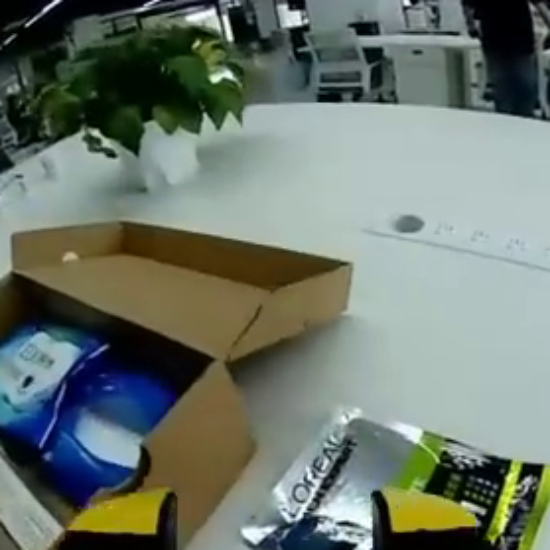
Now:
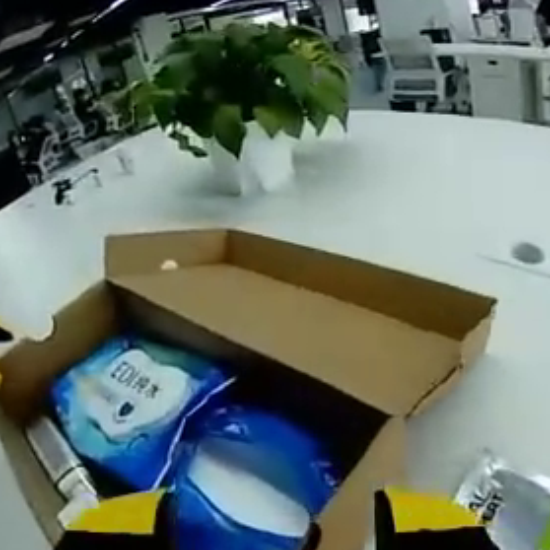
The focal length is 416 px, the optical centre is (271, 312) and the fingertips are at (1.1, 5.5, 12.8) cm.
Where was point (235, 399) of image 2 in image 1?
[112, 363]
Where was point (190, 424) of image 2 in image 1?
[72, 386]
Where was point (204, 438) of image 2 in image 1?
[87, 399]
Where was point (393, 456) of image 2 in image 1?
[222, 396]
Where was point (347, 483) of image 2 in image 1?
[171, 415]
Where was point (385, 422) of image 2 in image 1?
[209, 365]
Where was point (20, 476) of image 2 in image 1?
out of view
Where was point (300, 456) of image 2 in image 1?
[154, 403]
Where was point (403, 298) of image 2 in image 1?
[251, 266]
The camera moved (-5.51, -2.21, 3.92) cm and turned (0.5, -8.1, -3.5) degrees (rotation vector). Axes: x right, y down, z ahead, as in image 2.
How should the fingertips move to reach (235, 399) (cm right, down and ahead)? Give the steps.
Match in image 1: (112, 363)
Lens distortion: too large to triangulate
Depth by eye ≈ 26.1 cm
Right of the camera = (x − centre x) × depth / focal length = (235 − 271) × 26.1 / 416 = -2.3 cm
Down from the camera = (y − centre y) × depth / focal length = (399 − 312) × 26.1 / 416 = 5.5 cm
From the fingertips = (right, down, depth) − fingertips = (-2.3, 5.5, 26.1) − (1.1, 5.5, 12.8) = (-3.4, 0.0, 13.3) cm
Would closing now pinch that exact spot? no
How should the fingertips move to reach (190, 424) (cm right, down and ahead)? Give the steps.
Match in image 1: (72, 386)
Lens distortion: too large to triangulate
Depth by eye ≈ 24.7 cm
Right of the camera ≈ -5.0 cm
Down from the camera ≈ 6.9 cm
From the fingertips = (right, down, depth) − fingertips = (-5.0, 6.9, 24.7) − (1.1, 5.5, 12.8) = (-6.1, 1.4, 11.9) cm
Would closing now pinch that exact spot? no
